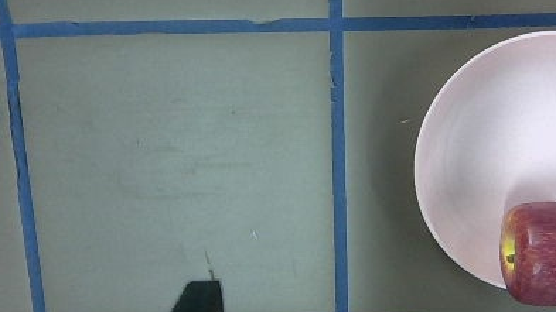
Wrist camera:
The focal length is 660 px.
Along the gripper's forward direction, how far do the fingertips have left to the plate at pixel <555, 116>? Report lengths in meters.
Something like 0.338 m.
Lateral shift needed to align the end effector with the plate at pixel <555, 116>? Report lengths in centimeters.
Roughly 11.5 cm right for the plate at pixel <555, 116>.
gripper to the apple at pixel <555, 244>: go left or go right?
Right, as far as I can tell.
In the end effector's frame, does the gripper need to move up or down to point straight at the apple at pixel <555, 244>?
For pointing at the apple at pixel <555, 244>, the required vertical shift in the gripper frame is down.
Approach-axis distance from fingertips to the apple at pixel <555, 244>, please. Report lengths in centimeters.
About 27.0 cm.
